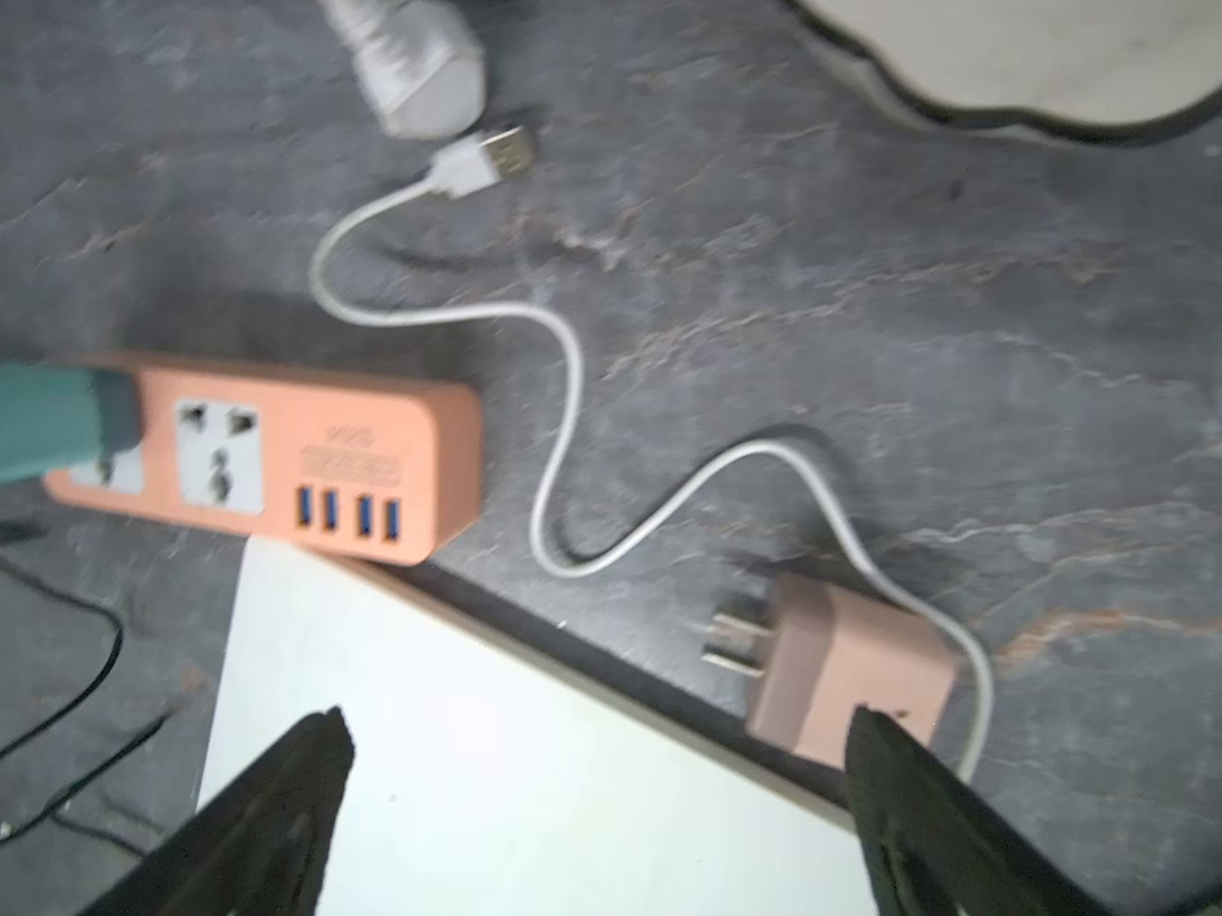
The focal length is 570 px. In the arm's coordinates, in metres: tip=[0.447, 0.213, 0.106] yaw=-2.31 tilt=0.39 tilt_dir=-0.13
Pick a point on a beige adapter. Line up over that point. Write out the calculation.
Beige adapter: at (843, 653)
Where the gripper would land: (670, 539)
Error right in the image ~ 0.050 m
Error up in the image ~ -0.016 m
Image right, in the arm's axes = (cos(yaw), sin(yaw)) = (cos(-2.31), sin(-2.31)) = (-0.674, -0.739)
Image up, in the arm's axes = (-sin(yaw), cos(yaw)) = (0.739, -0.674)
Move = error right * image right + error up * image up = 0.050 * (-0.674, -0.739) + (-0.016) * (0.739, -0.674) = (-0.046, -0.026) m
Target = tip + move = (0.447, 0.213) + (-0.046, -0.026) = (0.401, 0.187) m
Distance to move = sqrt((-0.046)**2 + (-0.026)**2) = 0.053 m
Lined up before moving (within 0.02 m)? 0.053 >= 0.02, so no
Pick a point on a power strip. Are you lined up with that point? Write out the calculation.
Power strip: at (340, 462)
Where the gripper would land: (670, 539)
Error right in the image ~ -0.099 m
Error up in the image ~ 0.025 m
Image right, in the arm's axes = (cos(yaw), sin(yaw)) = (cos(-2.31), sin(-2.31)) = (-0.674, -0.739)
Image up, in the arm's axes = (-sin(yaw), cos(yaw)) = (0.739, -0.674)
Move = error right * image right + error up * image up = -0.099 * (-0.674, -0.739) + 0.025 * (0.739, -0.674) = (0.085, 0.056) m
Target = tip + move = (0.447, 0.213) + (0.085, 0.056) = (0.532, 0.269) m
Distance to move = sqrt(0.085**2 + 0.056**2) = 0.102 m
Lined up (within 0.02 m)? 0.102 >= 0.02, so no
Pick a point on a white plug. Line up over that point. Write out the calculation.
White plug: at (419, 52)
Where the gripper would land: (670, 539)
Error right in the image ~ -0.061 m
Error up in the image ~ 0.127 m
Image right, in the arm's axes = (cos(yaw), sin(yaw)) = (cos(-2.31), sin(-2.31)) = (-0.674, -0.739)
Image up, in the arm's axes = (-sin(yaw), cos(yaw)) = (0.739, -0.674)
Move = error right * image right + error up * image up = -0.061 * (-0.674, -0.739) + 0.127 * (0.739, -0.674) = (0.135, -0.041) m
Target = tip + move = (0.447, 0.213) + (0.135, -0.041) = (0.582, 0.172) m
Distance to move = sqrt(0.135**2 + (-0.041)**2) = 0.141 m
Lined up before moving (within 0.02 m)? 0.141 >= 0.02, so no
